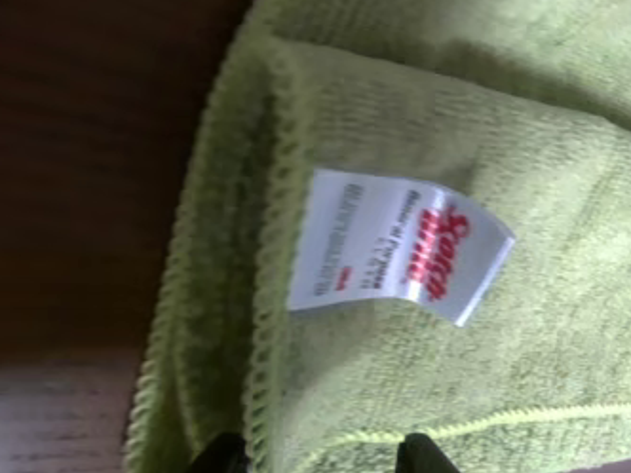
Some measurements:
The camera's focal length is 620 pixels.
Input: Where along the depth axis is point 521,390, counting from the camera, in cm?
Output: 14.6 centimetres
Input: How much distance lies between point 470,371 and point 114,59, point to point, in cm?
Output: 9.4 centimetres
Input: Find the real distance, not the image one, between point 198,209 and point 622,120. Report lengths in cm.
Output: 11.2 centimetres
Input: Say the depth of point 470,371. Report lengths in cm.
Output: 13.4 centimetres
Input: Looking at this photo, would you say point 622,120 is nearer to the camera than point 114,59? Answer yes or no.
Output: No
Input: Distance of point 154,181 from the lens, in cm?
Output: 10.0 centimetres
